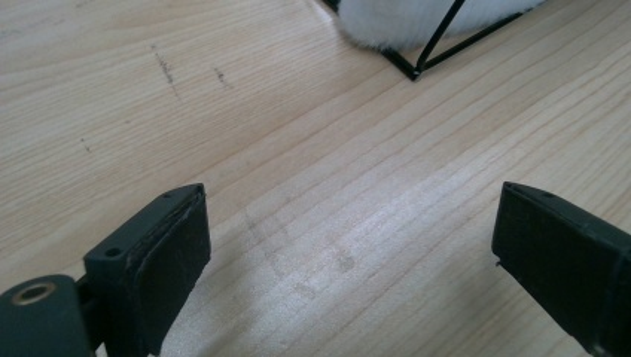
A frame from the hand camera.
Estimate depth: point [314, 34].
approx. 163 millimeters
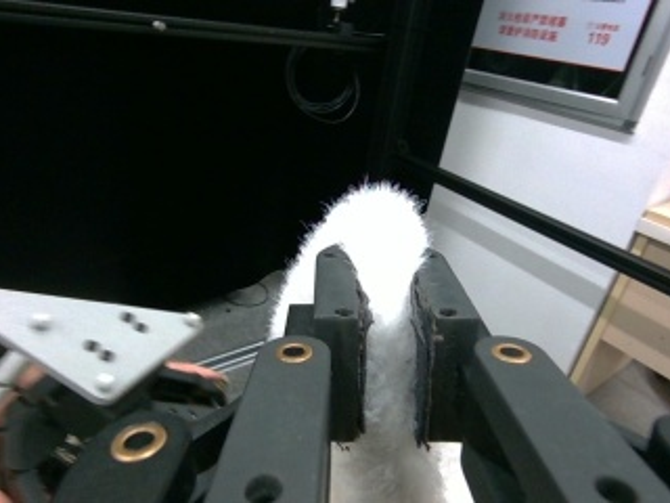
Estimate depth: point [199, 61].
approx. 1230 millimeters
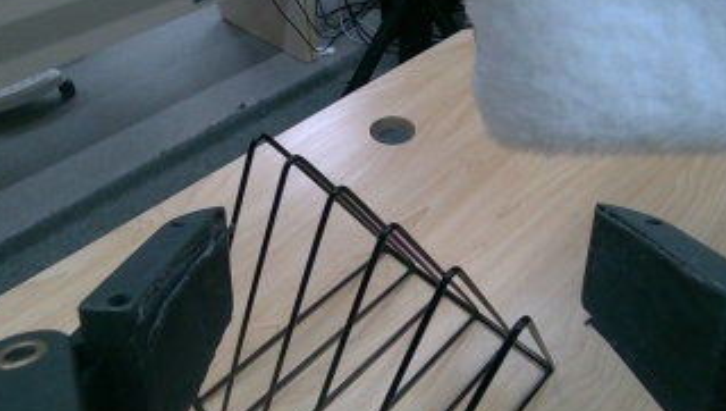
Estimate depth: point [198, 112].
approx. 1573 millimeters
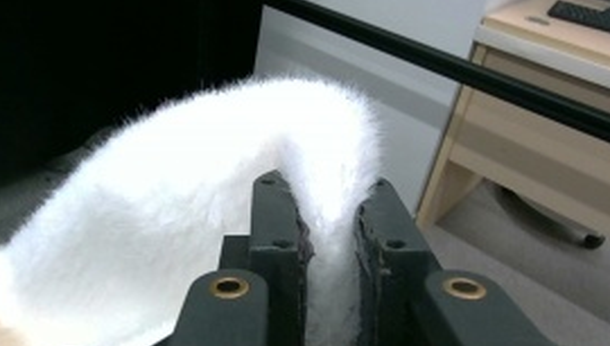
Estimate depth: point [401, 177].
approx. 1550 millimeters
